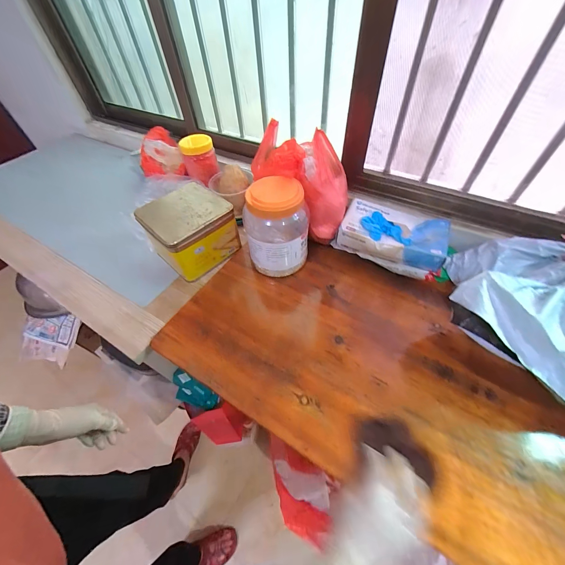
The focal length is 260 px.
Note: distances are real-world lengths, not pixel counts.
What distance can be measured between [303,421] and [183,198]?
21.67 inches

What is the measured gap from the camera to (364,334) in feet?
1.69

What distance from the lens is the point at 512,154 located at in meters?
1.01

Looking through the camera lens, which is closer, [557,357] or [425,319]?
[557,357]

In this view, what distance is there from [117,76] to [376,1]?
1.28 meters

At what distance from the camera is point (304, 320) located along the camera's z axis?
546 millimetres

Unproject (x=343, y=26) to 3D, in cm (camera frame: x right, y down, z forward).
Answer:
(16.1, -67.7, 67.6)

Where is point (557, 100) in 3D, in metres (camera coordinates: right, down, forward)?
(0.905, -0.599, 0.842)

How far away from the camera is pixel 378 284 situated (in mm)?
590

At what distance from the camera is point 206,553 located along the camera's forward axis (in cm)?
82.2

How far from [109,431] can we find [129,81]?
1416 millimetres

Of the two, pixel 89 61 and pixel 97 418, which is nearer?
pixel 97 418

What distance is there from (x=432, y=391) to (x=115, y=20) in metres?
1.56

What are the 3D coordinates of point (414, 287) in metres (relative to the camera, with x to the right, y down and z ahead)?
(0.303, 0.011, 0.587)

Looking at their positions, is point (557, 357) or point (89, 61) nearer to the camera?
point (557, 357)

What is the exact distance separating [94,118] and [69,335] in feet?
3.18

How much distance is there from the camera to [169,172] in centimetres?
77.8

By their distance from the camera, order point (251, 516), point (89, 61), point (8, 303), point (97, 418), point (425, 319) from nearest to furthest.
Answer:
point (97, 418)
point (425, 319)
point (251, 516)
point (89, 61)
point (8, 303)

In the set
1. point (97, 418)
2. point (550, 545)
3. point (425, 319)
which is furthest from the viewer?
point (425, 319)

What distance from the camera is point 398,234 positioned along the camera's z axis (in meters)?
0.58

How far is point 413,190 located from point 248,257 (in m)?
0.44

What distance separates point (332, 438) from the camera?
402 mm

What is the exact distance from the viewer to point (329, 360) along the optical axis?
1.594ft
